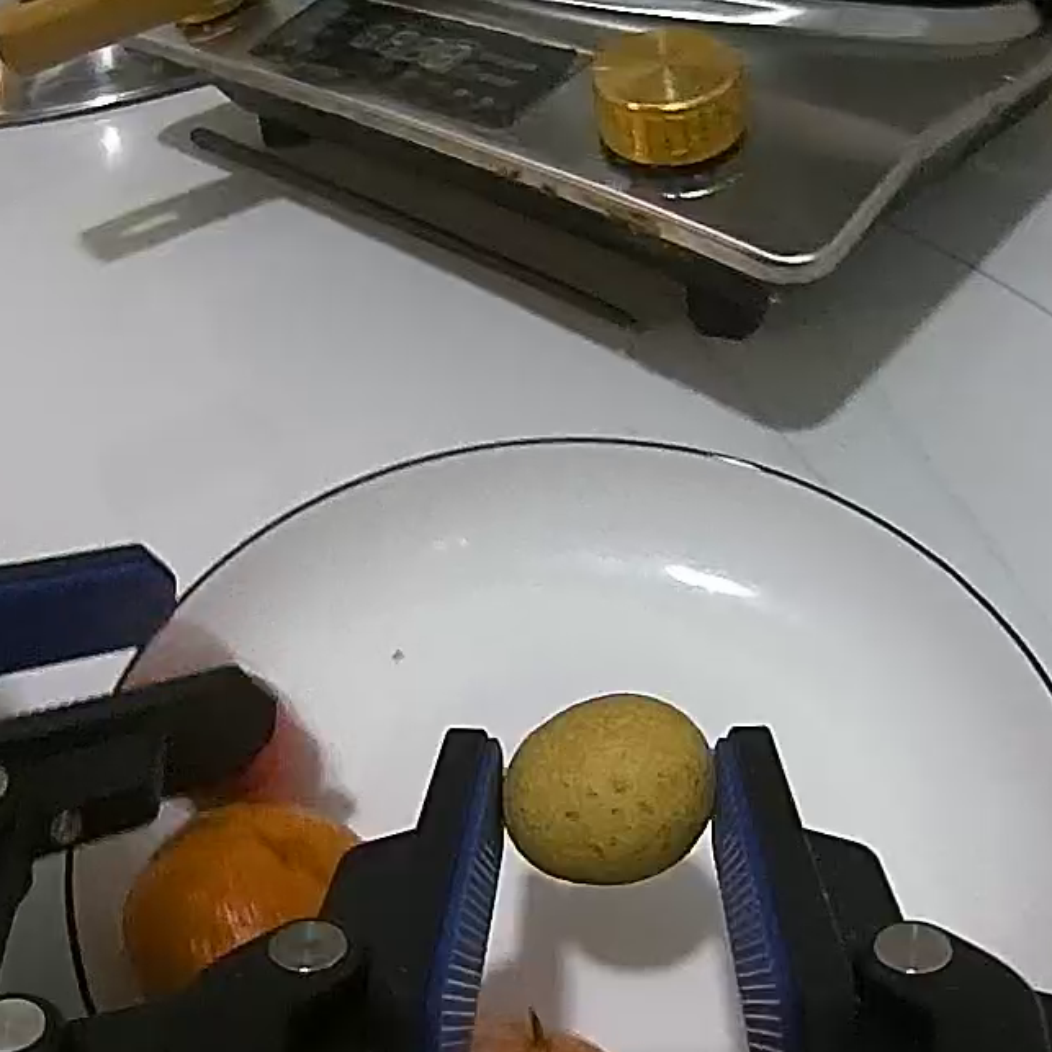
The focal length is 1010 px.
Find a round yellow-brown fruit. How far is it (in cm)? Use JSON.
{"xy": [607, 789], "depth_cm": 11.0}
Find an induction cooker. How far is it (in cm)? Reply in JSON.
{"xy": [620, 110], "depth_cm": 23.7}
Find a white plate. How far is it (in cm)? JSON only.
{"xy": [620, 568], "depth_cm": 21.8}
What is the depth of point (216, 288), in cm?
32.2
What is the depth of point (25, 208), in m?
0.368
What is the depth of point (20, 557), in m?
0.226
